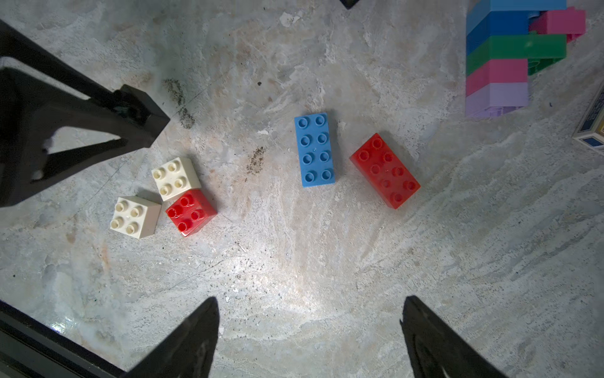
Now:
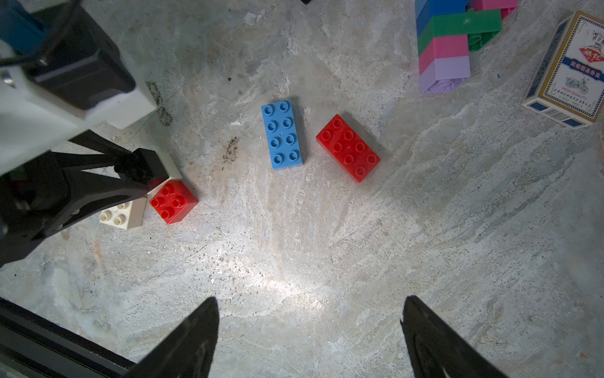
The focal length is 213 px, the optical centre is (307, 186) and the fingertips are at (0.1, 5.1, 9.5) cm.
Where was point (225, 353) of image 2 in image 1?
[236, 376]
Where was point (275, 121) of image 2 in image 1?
[309, 136]
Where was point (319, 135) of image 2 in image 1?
[355, 154]
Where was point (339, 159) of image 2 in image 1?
[375, 182]
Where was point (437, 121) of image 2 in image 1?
[480, 148]
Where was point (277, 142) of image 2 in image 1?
[310, 158]
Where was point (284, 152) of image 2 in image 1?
[317, 170]
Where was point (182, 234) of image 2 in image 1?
[197, 246]
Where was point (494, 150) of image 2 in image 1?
[539, 184]
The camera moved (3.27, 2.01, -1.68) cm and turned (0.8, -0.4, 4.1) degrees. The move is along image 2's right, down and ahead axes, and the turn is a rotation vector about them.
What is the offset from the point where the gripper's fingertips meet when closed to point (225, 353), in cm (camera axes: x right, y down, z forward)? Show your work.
Same point in image 1: (236, 376)
Lens distortion: small
Without the rotation = (236, 376) rotated by (-0.8, 0.4, -4.1) degrees = (251, 386)
Disparity in y = 386 - 353 = 33 px
Pixels from centre = 386 - 186 = 200 px
Depth = (focal length × move down - pixels from centre × move ahead) / disparity = (213 × 2.01 - 200 × (-1.68)) / 33 = (428.13 - (-336)) / 33 = 764.13 / 33 = 23.2 cm
Right of the camera ≈ -9.0 cm
Down from the camera ≈ 17.0 cm
Offset = (right, down, depth) - fingertips = (-9.0, 17.0, 23.2) - (0.1, 5.1, 9.5) = (-9.1, 11.9, 13.7) cm
Between the fingers? no
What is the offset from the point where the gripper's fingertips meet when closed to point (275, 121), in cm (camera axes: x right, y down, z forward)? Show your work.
Same point in image 1: (309, 136)
Lens distortion: small
Without the rotation = (309, 136) rotated by (-0.8, 0.4, -4.1) degrees = (307, 139)
Disparity in x = 307 - 275 = 32 px
Pixels from centre = 307 - 307 = 0 px
Depth = (focal length × move right - pixels from centre × move ahead) / disparity = (213 × 3.27 - 0 × (-1.68)) / 32 = (696.51 - 0) / 32 = 696.51 / 32 = 21.8 cm
Right of the camera ≈ -3.3 cm
Down from the camera ≈ -6.2 cm
Offset = (right, down, depth) - fingertips = (-3.3, -6.2, 21.8) - (0.1, 5.1, 9.5) = (-3.4, -11.3, 12.3) cm
Between the fingers? no
